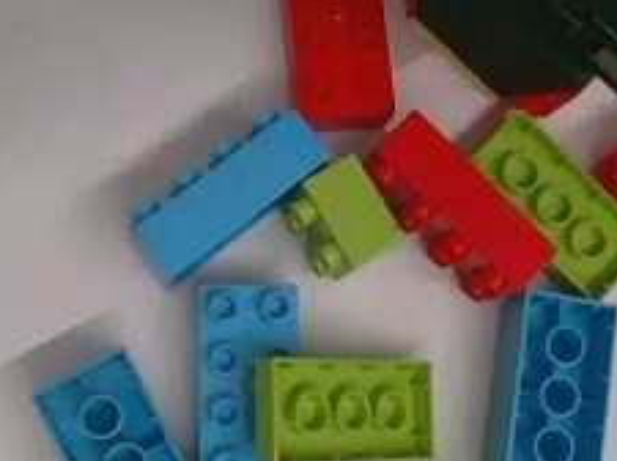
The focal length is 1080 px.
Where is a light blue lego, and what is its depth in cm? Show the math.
Pixel: (218, 204)
Edges: (146, 254), (310, 130)
Size in pixels = sqrt((310 - 146)^2 + (254 - 130)^2) = 206 px
Real size ≈ 6.4 cm
Depth = focal length * real size / size in pixels = 1080 * 6.4 / 206 = 33.6 cm
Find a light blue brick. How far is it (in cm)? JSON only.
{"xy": [248, 322], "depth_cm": 33.5}
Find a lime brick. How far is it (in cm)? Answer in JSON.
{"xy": [596, 234], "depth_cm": 36.3}
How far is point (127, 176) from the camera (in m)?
0.359
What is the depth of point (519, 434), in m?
0.343
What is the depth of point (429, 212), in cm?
33.9
